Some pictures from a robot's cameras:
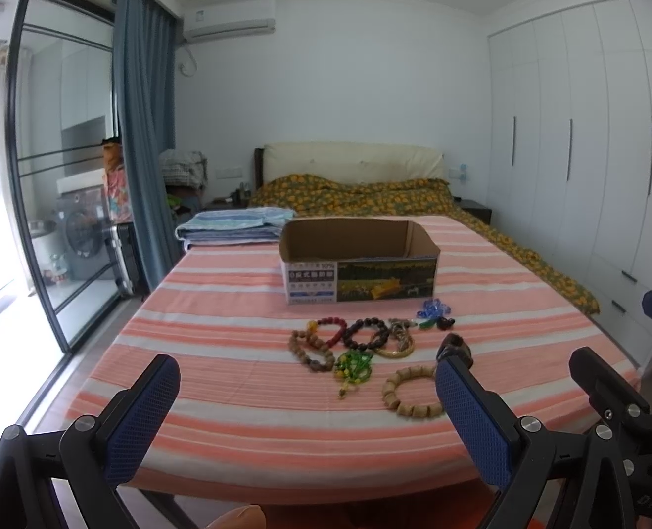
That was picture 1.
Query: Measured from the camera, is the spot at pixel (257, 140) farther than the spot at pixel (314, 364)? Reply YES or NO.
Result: YES
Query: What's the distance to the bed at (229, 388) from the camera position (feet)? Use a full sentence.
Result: The bed at (229, 388) appears at a camera distance of 1.1 feet.
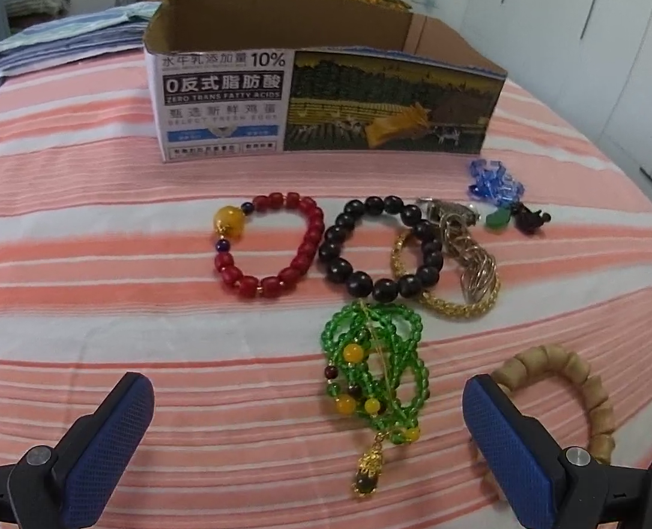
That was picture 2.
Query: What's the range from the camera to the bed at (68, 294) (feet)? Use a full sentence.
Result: From where the picture was taken, the bed at (68, 294) is about 0.5 feet away.
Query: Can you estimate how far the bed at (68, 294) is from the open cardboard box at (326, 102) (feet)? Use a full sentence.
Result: Taking depth into account, the open cardboard box at (326, 102) and the bed at (68, 294) are 0.7 feet apart.
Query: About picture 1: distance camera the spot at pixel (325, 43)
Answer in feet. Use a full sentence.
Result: The spot at pixel (325, 43) has a depth from the camera of 7.5 feet.
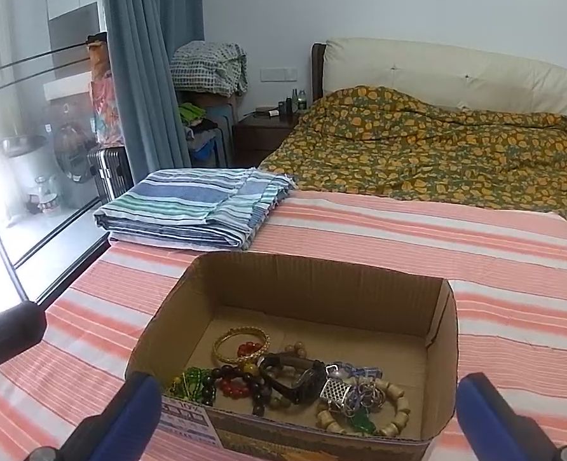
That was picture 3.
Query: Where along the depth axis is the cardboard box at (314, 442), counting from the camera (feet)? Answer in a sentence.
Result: The camera's distance to the cardboard box at (314, 442) comes out to 0.9 feet.
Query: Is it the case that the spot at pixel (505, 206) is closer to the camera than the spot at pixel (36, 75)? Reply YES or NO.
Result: YES
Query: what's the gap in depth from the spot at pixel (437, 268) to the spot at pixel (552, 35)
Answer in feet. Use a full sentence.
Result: The range offset of the spot at pixel (552, 35) beyond the spot at pixel (437, 268) is 4.0 feet.
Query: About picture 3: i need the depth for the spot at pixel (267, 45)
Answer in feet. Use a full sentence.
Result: Looking through the camera, the spot at pixel (267, 45) is about 8.0 feet away.
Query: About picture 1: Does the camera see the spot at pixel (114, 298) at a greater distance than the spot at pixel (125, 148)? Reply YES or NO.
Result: YES
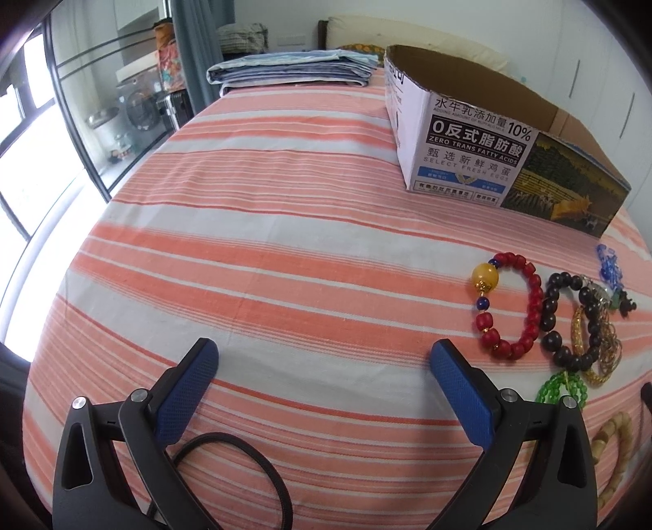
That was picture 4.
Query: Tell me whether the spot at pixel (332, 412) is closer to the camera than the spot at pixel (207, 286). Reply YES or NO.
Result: YES
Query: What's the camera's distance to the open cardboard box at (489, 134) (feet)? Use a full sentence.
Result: The open cardboard box at (489, 134) lies at roughly 0.4 feet from the camera.
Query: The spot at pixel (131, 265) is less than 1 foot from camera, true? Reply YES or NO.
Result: YES
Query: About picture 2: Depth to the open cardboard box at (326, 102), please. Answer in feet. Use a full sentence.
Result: Measured from the camera, the open cardboard box at (326, 102) is 0.8 feet away.
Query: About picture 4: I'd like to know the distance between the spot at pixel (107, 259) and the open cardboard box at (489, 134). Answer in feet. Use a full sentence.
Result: In the real scene, the spot at pixel (107, 259) and the open cardboard box at (489, 134) are separated by 1.0 feet, point to point.
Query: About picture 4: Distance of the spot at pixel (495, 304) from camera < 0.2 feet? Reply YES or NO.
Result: NO
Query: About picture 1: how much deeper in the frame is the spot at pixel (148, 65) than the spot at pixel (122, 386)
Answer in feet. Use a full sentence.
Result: From the camera, the spot at pixel (148, 65) is more distant than the spot at pixel (122, 386) by 4.5 feet.
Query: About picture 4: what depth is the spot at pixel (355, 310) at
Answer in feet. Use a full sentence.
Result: The camera is separated from the spot at pixel (355, 310) by 0.4 feet.
